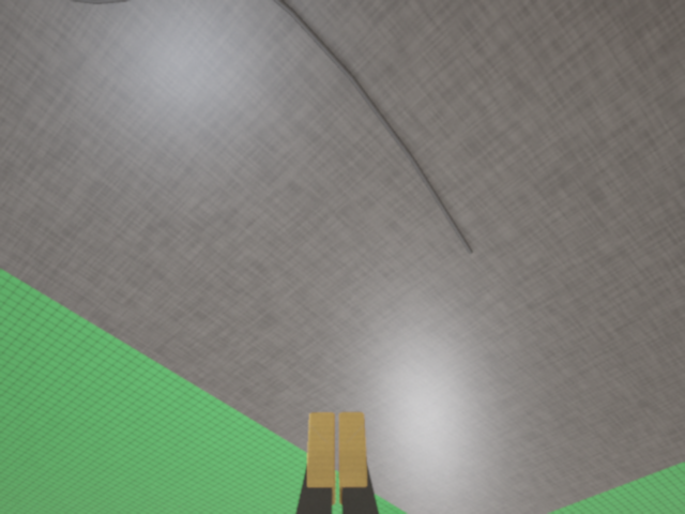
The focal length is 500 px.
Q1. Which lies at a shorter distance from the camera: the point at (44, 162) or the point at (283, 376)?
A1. The point at (44, 162).

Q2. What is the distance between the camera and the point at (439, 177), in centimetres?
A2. 32.2 cm.

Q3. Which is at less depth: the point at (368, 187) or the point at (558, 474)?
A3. The point at (368, 187).

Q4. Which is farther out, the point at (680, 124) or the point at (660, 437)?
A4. The point at (660, 437).

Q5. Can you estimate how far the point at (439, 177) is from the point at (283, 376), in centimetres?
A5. 22.4 cm.

